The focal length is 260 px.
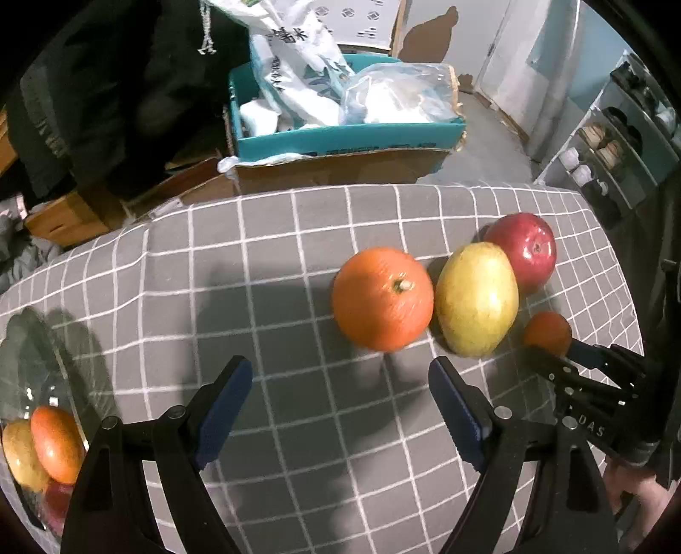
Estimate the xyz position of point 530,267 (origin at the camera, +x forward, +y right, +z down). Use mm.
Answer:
(162, 147, -16)

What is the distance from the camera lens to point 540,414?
167 millimetres

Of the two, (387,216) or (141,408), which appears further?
(387,216)

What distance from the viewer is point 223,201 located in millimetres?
177

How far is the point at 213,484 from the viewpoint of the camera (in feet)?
0.370

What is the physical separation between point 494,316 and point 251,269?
0.163m

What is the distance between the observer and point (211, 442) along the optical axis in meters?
0.065

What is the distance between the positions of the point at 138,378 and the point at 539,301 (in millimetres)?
352

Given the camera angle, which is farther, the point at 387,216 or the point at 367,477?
the point at 387,216

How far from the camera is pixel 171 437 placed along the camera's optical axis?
5.6 cm

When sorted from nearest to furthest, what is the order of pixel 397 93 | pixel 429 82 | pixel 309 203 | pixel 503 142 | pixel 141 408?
1. pixel 141 408
2. pixel 309 203
3. pixel 429 82
4. pixel 397 93
5. pixel 503 142

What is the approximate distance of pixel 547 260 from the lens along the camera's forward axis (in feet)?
0.522

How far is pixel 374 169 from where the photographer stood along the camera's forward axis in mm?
368

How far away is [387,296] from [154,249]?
0.168 m

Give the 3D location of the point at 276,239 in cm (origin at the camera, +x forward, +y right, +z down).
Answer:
(18.3, -4.5, -3.5)

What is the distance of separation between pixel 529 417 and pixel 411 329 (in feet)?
0.533

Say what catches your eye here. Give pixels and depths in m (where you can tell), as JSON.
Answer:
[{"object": "shelf rack", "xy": [608, 153]}, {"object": "yellow-green mango", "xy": [476, 298], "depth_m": 0.141}, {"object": "glass bowl", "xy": [25, 367]}, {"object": "grey checked cloth", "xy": [297, 264], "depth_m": 0.184}, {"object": "teal cardboard box", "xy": [349, 140], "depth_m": 0.301}, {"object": "red apple", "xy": [522, 249], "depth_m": 0.162}]

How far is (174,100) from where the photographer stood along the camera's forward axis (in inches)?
11.37
